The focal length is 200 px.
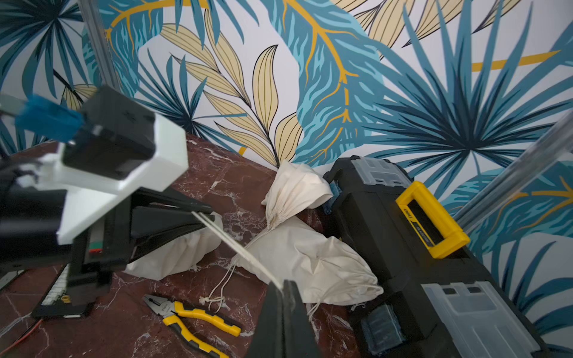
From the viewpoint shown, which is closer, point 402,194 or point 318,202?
point 402,194

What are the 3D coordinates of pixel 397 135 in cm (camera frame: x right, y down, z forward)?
(30.5, -9.8, 52.6)

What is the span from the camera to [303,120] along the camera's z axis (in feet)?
1.917

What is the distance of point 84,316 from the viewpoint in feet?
1.045

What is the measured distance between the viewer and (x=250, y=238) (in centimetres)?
48.9

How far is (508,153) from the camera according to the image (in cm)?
46.5

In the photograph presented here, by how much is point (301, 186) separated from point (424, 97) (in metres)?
0.346

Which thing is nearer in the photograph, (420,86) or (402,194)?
(402,194)

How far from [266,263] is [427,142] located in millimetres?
481

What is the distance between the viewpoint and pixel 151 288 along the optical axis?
0.372 metres

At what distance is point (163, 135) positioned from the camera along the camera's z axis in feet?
0.347

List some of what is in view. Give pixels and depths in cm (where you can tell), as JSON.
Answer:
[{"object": "taut white drawstring cord", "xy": [238, 248]}, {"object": "yellow handle", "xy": [449, 225], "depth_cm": 32.1}, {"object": "cream cloth soil bag", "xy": [303, 264], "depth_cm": 38.0}]

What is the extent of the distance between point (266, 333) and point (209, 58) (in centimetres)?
65.9

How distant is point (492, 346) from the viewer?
24.8cm

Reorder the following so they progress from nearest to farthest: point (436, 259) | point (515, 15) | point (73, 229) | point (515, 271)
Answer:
point (73, 229) → point (436, 259) → point (515, 15) → point (515, 271)

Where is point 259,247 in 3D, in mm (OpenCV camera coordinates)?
(-46, 135, 409)

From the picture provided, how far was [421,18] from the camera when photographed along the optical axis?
403 mm

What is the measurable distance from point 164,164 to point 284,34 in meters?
0.503
